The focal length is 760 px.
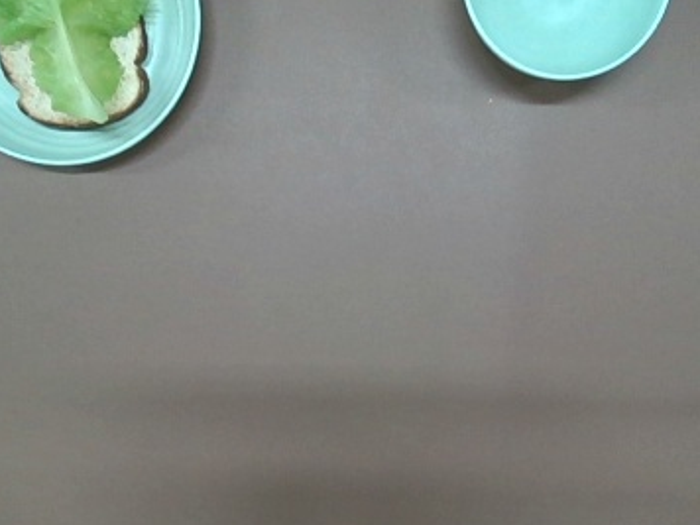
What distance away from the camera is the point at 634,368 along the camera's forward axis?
22.01 inches

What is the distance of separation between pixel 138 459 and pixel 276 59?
0.315 meters

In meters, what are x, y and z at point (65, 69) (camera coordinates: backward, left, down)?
(-0.525, 0.189, -0.127)

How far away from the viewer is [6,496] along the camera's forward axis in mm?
581

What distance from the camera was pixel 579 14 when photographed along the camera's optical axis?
0.542 meters

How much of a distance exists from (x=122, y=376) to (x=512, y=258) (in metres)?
0.304

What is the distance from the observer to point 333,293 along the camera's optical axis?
0.565 metres

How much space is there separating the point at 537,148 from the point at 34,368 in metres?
0.409

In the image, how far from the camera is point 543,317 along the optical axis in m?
0.560

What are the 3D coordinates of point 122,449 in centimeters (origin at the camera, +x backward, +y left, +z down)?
(-57.6, 17.4, 14.4)

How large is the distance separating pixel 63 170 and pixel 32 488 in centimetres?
24.5

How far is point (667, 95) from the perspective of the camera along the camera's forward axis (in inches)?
21.72

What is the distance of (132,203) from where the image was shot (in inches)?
22.39

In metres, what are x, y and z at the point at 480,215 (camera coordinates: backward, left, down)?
(-0.559, -0.095, -0.033)

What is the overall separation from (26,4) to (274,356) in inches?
11.64

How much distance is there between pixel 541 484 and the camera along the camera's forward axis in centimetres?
56.4

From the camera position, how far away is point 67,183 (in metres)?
0.570

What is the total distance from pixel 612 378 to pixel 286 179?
283 millimetres
